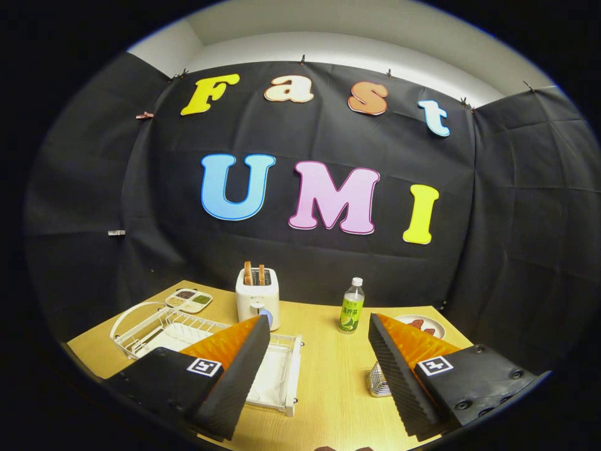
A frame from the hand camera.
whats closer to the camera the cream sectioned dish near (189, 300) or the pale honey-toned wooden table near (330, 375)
Looks like the pale honey-toned wooden table.
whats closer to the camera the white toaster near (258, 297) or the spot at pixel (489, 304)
Looks like the white toaster near (258, 297).
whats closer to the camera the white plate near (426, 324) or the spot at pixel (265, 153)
Looks like the white plate near (426, 324).
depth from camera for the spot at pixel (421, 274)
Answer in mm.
Approximately 810 millimetres.
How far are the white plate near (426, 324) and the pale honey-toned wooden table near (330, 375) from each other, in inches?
My estimate is 16.2 inches.
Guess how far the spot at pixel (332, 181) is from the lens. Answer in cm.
Roughly 77.0 centimetres.
